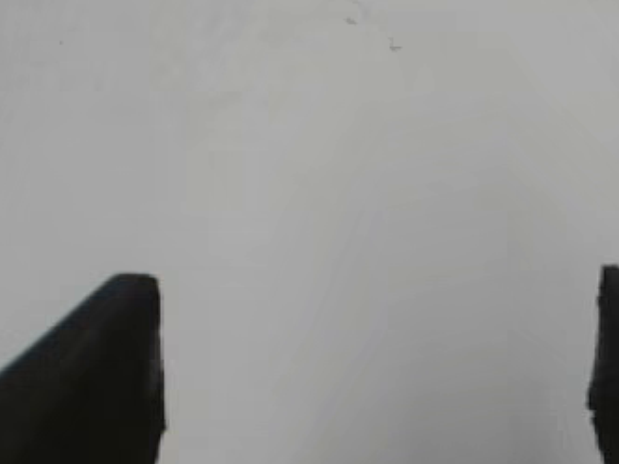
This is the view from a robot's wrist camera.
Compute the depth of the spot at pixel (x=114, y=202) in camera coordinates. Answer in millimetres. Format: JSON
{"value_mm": 415}
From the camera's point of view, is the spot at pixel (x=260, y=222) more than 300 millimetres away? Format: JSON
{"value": true}
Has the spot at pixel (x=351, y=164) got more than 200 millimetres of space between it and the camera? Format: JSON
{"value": true}
